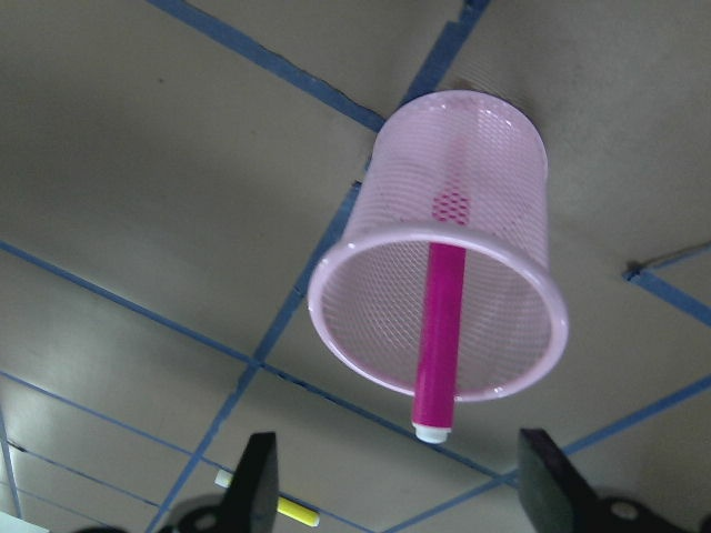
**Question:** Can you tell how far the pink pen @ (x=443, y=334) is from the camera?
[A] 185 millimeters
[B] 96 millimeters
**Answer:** A

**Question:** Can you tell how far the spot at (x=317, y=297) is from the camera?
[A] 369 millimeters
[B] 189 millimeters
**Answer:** B

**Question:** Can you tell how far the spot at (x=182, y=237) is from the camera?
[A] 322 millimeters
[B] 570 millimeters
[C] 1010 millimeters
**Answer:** A

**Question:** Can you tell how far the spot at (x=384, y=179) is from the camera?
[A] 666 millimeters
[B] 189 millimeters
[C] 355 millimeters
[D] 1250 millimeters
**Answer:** B

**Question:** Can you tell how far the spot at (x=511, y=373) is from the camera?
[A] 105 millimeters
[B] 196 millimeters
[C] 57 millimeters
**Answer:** B

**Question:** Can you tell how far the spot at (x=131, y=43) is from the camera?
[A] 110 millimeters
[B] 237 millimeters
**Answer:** B

